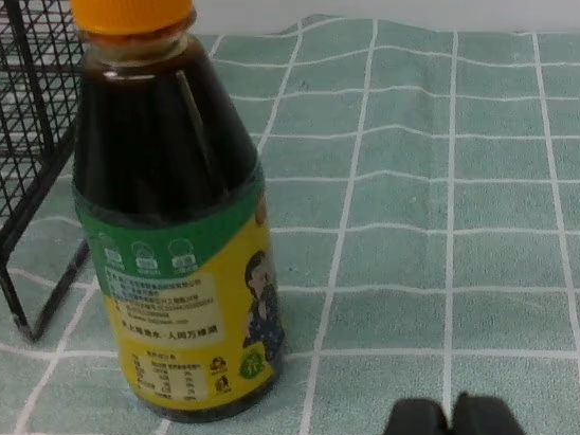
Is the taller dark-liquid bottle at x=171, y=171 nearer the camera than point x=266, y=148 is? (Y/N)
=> Y.
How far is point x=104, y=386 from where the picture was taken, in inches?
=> 13.5 inches.
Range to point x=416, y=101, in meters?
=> 0.500 meters.
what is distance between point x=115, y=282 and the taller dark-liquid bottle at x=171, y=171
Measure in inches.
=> 1.7 inches.
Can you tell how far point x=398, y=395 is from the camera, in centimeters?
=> 32.8 centimeters.
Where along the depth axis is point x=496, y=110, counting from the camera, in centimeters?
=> 49.3 centimeters.
